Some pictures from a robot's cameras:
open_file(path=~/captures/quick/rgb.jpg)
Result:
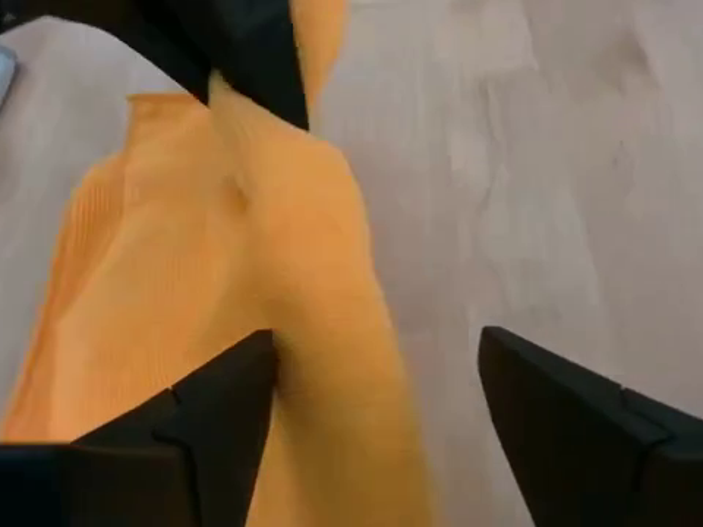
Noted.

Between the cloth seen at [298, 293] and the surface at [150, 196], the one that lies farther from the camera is the surface at [150, 196].
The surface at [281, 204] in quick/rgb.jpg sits 12 centimetres from the camera.
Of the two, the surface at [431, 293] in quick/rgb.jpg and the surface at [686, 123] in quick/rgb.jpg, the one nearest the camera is the surface at [431, 293] in quick/rgb.jpg.
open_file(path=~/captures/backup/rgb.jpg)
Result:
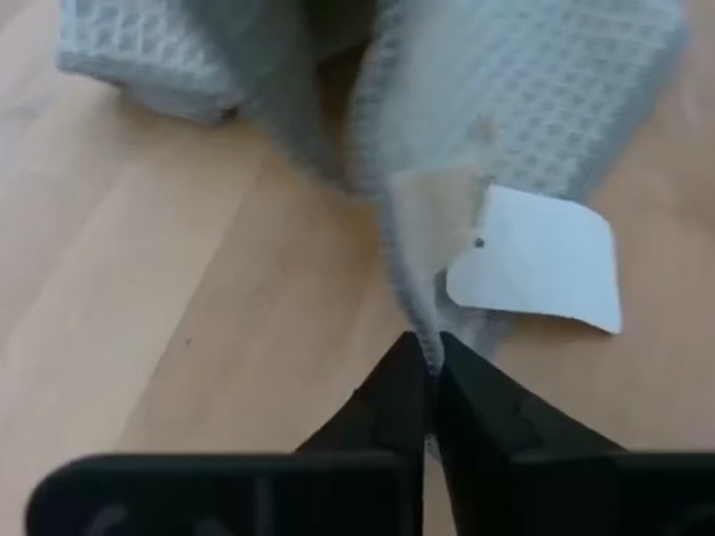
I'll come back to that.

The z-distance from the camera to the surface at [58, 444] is 13 centimetres.
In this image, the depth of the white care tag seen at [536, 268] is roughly 13 centimetres.
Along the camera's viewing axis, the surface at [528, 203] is 13 centimetres out.
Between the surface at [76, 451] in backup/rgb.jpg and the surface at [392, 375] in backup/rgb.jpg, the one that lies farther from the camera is the surface at [76, 451] in backup/rgb.jpg.
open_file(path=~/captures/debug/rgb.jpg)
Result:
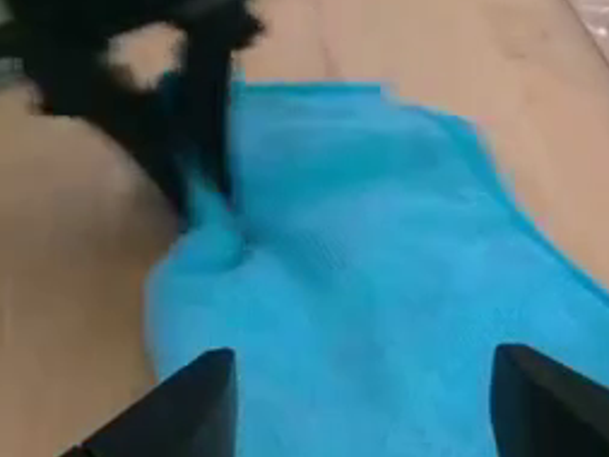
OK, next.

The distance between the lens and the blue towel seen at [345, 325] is 24 centimetres.
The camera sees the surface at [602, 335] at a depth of 25 centimetres.
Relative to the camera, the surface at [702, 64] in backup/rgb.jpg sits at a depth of 16 centimetres.
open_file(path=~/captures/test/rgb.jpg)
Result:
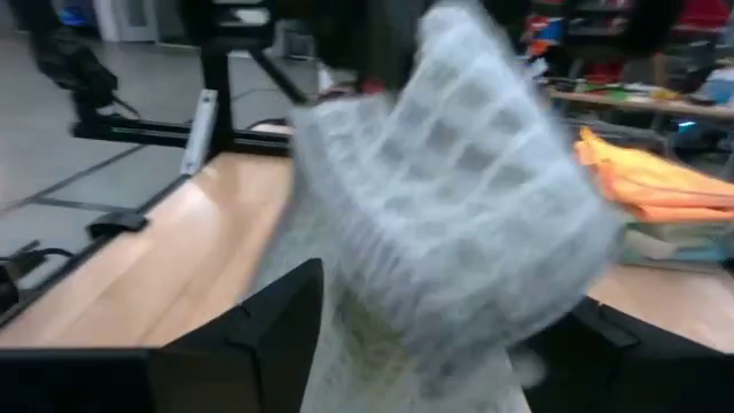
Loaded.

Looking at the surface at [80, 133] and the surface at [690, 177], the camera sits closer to the surface at [690, 177].
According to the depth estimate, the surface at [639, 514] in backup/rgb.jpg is 4 centimetres from the camera.
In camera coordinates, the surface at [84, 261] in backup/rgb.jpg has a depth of 15 centimetres.
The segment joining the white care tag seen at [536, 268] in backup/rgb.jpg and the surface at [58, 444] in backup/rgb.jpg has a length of 13 centimetres.
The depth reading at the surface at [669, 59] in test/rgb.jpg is 245 centimetres.
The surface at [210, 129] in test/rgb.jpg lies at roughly 61 centimetres from the camera.
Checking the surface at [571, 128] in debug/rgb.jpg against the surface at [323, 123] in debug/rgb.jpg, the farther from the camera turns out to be the surface at [571, 128] in debug/rgb.jpg.
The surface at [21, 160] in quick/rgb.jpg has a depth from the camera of 24 centimetres.
